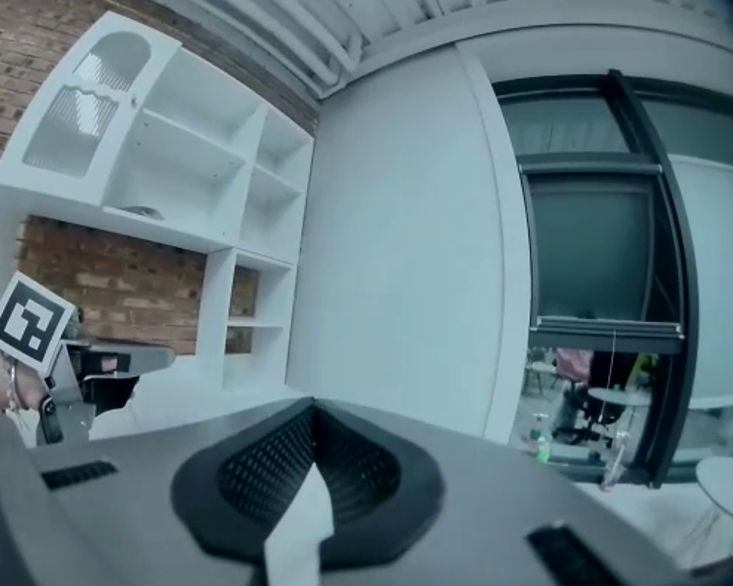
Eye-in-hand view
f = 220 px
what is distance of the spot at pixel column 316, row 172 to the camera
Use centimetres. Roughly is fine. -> 131
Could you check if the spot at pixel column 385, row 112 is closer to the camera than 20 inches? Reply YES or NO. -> NO
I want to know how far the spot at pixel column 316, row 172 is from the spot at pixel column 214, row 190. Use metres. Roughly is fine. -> 0.75
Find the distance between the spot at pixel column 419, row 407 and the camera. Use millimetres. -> 861
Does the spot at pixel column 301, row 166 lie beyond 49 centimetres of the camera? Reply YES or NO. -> YES
